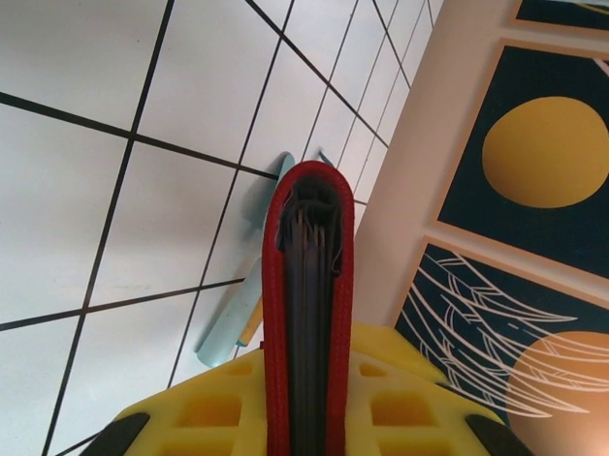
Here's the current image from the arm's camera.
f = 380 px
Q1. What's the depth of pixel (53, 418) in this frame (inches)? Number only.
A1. 9

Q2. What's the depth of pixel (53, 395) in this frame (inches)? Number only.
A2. 8

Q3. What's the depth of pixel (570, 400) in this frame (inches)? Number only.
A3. 23

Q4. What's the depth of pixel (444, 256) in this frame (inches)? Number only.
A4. 26

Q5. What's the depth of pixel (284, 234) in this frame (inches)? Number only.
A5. 3

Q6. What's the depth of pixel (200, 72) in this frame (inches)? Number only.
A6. 9

